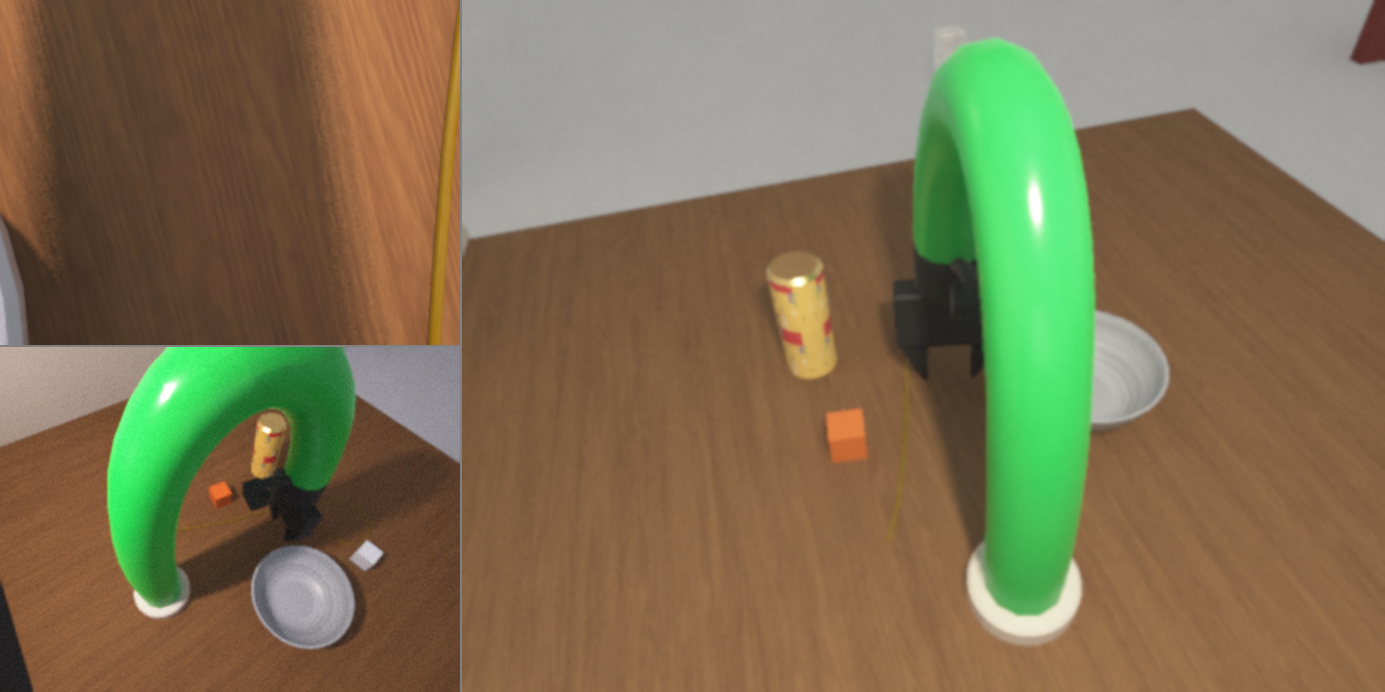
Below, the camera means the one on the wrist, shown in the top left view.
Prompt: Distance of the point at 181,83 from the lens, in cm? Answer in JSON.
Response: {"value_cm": 15.4}

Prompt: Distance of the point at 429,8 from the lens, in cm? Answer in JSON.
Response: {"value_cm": 15.3}

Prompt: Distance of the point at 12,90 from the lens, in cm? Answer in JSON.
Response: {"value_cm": 15.4}

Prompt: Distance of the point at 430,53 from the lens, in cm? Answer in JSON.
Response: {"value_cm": 15.3}

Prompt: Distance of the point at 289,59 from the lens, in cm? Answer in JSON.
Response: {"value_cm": 15.3}

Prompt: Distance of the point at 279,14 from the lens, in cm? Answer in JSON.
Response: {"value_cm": 15.3}

